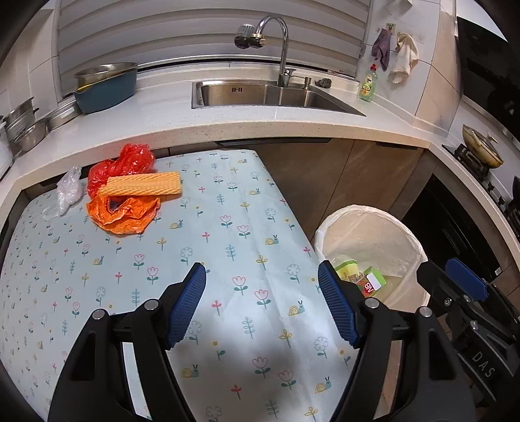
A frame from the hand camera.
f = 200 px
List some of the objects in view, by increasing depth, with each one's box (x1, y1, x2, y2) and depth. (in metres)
1. orange plastic bag: [86, 196, 160, 234]; 0.248 m
2. red plastic bag: [87, 144, 155, 198]; 0.289 m
3. yellow striped cloth: [98, 172, 181, 196]; 0.299 m
4. white trash bin: [315, 205, 430, 312]; 0.396 m
5. stainless steel sink: [192, 80, 365, 116]; 0.722 m
6. green dish soap bottle: [358, 63, 378, 102]; 0.776 m

